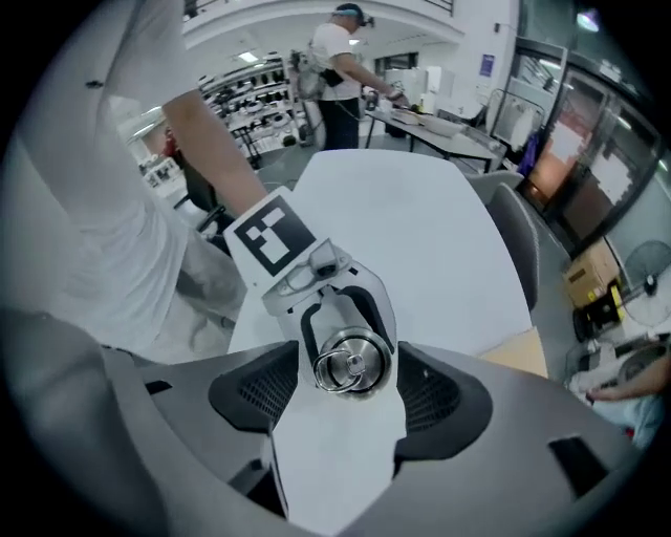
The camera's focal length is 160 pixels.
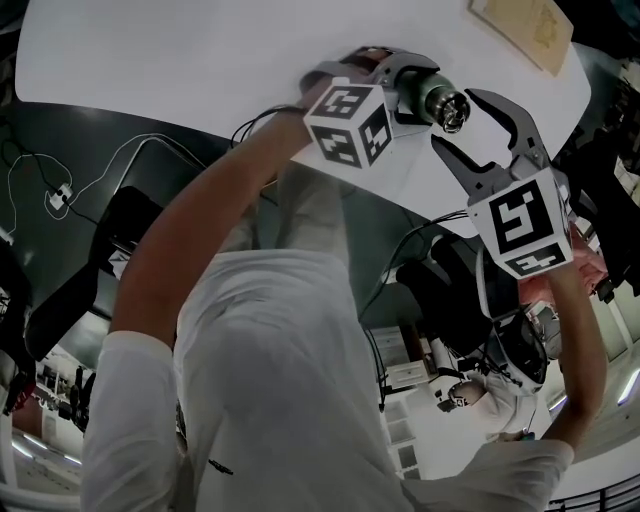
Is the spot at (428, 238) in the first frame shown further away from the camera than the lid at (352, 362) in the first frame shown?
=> yes
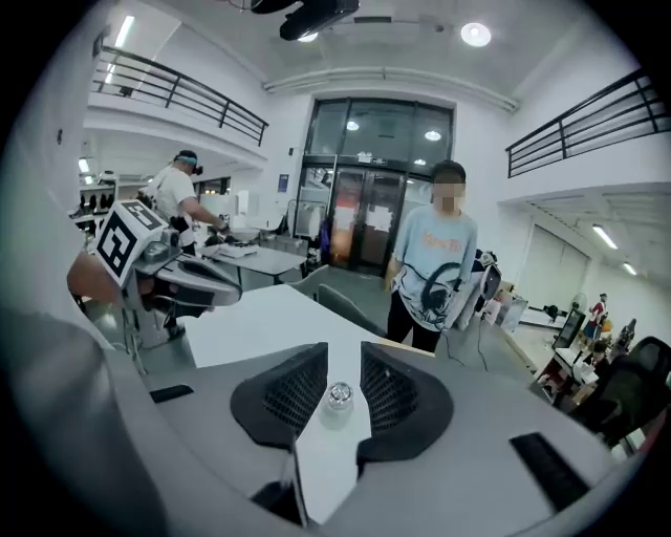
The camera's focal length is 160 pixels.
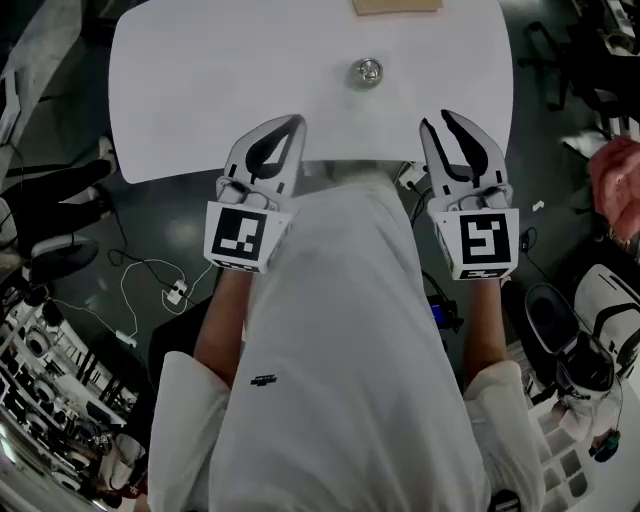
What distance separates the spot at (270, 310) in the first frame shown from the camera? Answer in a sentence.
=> It's 147 mm away.
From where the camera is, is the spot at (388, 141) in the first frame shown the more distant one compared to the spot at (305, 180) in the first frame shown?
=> yes
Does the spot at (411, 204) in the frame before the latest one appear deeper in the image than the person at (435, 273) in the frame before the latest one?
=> yes
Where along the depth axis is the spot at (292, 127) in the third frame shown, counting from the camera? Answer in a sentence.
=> I'd say 2885 mm.
